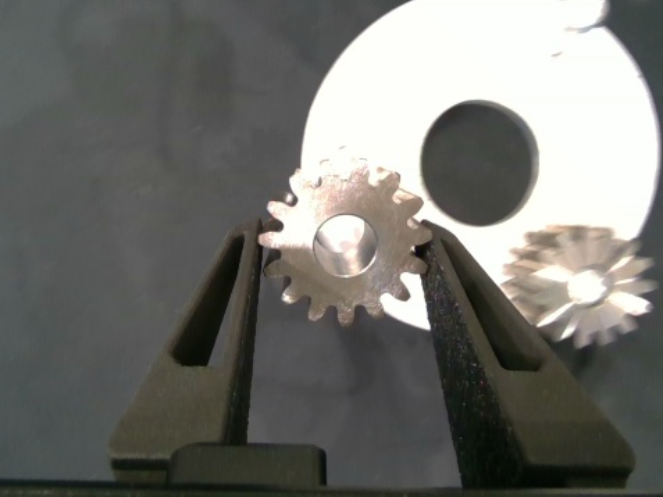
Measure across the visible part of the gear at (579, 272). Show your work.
Physical size ≈ 4.2 cm
Opposite edges: (579, 226), (579, 346)
Size in the image = 346 - 226 = 120 px
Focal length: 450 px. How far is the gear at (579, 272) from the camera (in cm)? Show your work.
Distance = focal length × physical size / size in the image = 450 × 4.2 / 120 = 15.8 cm
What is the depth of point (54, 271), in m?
0.191
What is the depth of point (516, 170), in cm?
18.3
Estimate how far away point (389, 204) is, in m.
0.106
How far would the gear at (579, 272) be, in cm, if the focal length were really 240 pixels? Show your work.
Distance = focal length × physical size / size in the image = 240 × 4.2 / 120 = 8.4 cm
